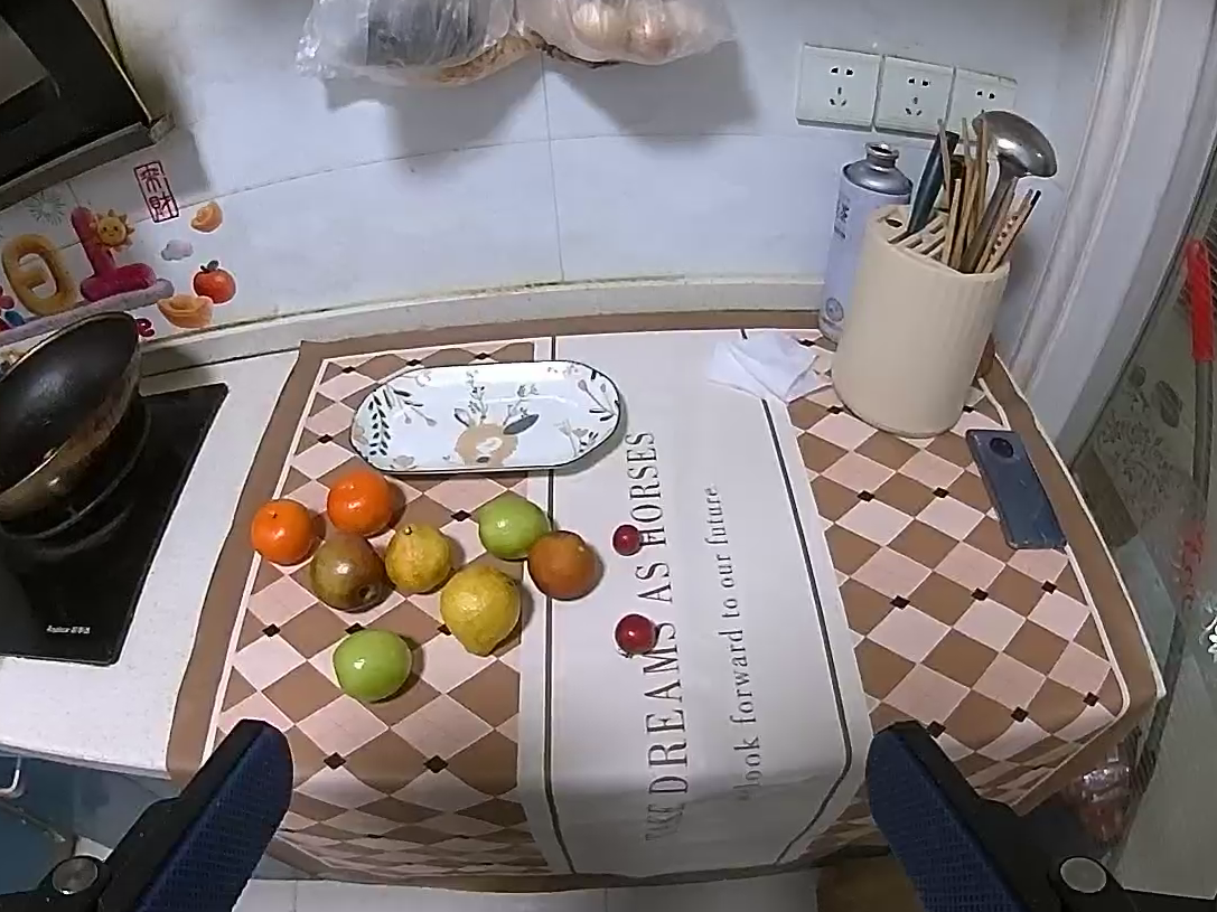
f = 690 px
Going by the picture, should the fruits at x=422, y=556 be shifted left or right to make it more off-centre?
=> Left.
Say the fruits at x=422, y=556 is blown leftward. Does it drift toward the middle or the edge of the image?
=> The edge.
